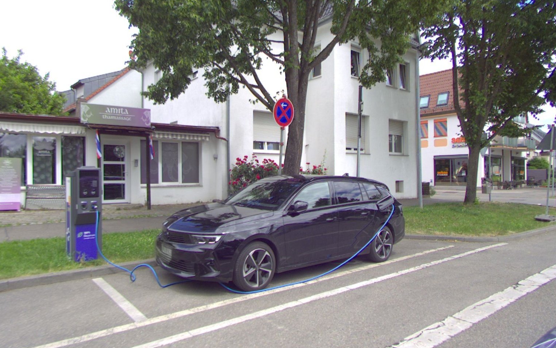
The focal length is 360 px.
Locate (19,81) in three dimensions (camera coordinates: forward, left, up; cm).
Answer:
(1752, 1325, 455)

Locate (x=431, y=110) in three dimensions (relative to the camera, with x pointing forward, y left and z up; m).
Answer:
(36.14, -14.59, 5.84)

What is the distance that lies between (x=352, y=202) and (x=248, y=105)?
377 inches

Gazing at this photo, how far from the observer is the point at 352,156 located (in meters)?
16.2

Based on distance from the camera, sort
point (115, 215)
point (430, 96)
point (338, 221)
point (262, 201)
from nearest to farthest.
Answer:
point (338, 221) < point (262, 201) < point (115, 215) < point (430, 96)

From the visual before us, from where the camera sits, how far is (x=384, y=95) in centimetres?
1777

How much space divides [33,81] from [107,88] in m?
7.82

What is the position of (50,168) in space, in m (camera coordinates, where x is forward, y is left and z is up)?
(10.83, 7.15, 0.18)

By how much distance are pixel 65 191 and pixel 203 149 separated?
5077mm

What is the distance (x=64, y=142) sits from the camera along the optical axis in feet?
36.3

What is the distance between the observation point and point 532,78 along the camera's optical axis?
619 inches

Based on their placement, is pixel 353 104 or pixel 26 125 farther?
pixel 353 104

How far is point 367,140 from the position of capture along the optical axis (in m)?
17.2

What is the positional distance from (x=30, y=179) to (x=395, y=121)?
16.1 meters

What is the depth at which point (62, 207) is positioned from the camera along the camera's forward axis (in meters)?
10.7

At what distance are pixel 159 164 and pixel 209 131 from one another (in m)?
2.34

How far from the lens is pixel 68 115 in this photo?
35.0 ft

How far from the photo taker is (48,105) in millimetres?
18686

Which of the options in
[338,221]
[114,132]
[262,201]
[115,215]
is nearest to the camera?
[338,221]

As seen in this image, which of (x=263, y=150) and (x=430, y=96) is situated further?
(x=430, y=96)

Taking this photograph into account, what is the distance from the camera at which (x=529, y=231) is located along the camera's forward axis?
941 centimetres

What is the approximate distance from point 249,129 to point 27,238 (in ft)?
31.2
